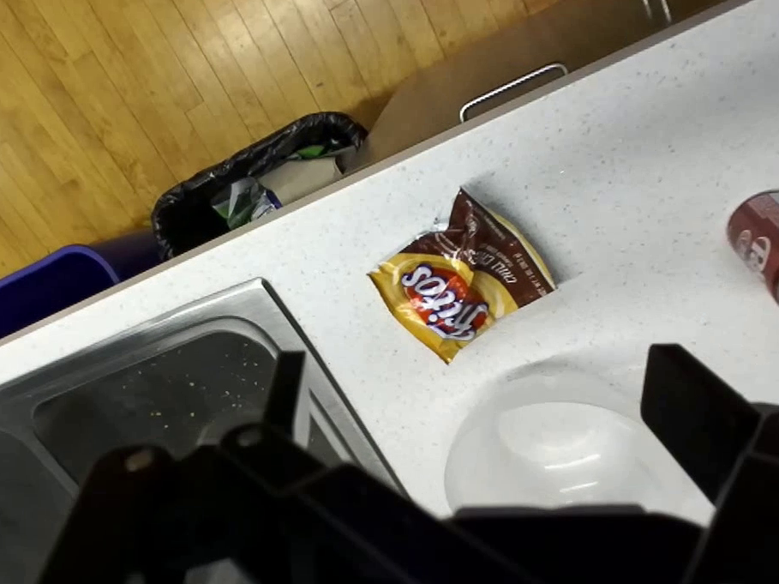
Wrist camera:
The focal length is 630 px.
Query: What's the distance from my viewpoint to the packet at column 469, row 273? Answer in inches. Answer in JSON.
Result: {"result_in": 20.4}
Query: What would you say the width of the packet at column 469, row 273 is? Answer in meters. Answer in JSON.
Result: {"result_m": 0.122}
